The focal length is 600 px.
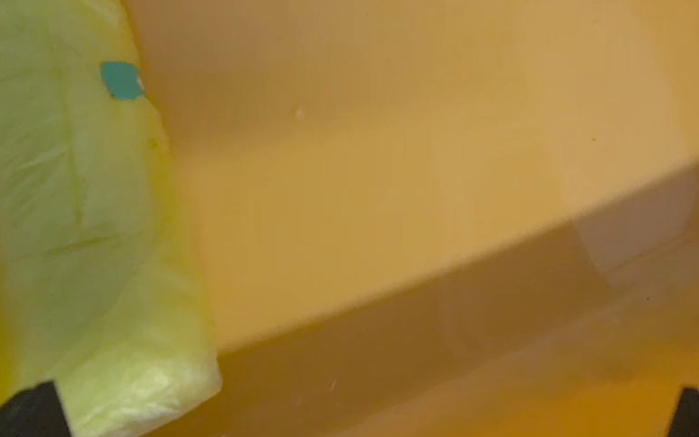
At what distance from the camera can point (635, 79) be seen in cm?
24.1

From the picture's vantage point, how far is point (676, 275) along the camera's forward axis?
0.241 metres

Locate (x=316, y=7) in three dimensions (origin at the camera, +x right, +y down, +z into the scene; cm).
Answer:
(-1.2, -7.3, 21.3)

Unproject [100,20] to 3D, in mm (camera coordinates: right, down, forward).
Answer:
(-66, -50, 160)

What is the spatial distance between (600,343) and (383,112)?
11.2 centimetres

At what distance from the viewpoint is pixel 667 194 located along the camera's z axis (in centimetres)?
24.4

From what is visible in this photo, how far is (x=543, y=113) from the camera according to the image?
0.232 meters

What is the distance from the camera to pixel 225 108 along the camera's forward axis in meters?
0.208

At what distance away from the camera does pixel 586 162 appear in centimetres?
23.6

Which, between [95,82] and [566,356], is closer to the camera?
[95,82]

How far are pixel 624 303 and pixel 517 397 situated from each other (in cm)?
5.8

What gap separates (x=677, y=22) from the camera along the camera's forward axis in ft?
0.808

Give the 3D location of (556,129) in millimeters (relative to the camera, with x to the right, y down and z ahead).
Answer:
(83, -34, 234)

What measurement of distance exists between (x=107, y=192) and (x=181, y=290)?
0.096 feet

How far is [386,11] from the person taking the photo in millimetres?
219

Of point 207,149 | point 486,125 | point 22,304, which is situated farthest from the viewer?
point 486,125

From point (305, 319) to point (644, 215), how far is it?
0.140 m

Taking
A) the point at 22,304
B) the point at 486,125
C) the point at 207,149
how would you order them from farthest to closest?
the point at 486,125, the point at 207,149, the point at 22,304

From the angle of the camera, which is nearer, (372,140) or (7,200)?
(7,200)

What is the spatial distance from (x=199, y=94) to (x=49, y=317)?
0.274 ft

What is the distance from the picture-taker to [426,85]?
0.222 meters

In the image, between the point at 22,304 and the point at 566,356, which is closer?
the point at 22,304

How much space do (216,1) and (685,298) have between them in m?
0.206
